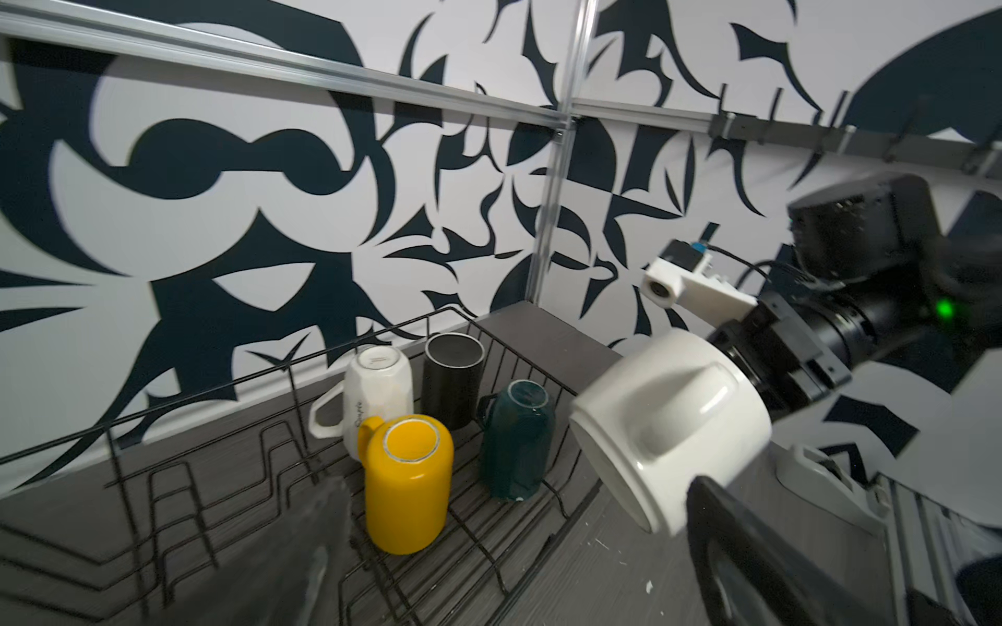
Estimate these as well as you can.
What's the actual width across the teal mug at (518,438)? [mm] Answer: 77
